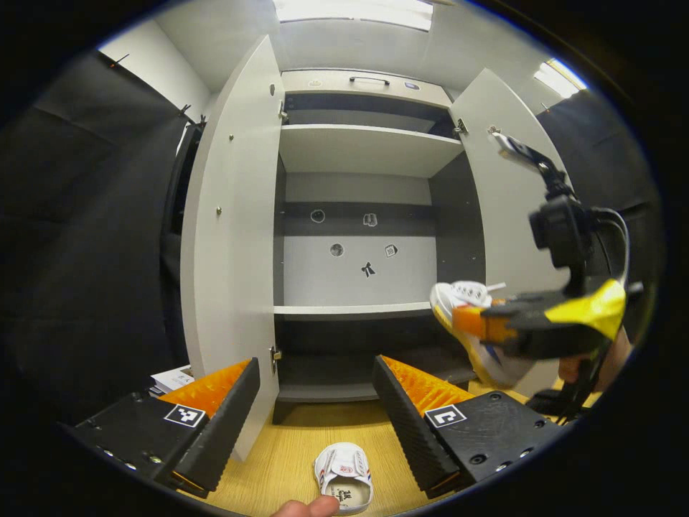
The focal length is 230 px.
[INFO] distant one of the surface at (332, 413), the surface at (239, 156): The surface at (332, 413)
[INFO] camera-nearest of the surface at (150, 330) and the surface at (295, 133): The surface at (295, 133)
[INFO] distance camera to the surface at (336, 434): 34.7cm
[INFO] more distant: the surface at (282, 97) or the surface at (448, 266): The surface at (448, 266)
[INFO] direct distance the surface at (239, 156)–the surface at (332, 413): 60.4cm
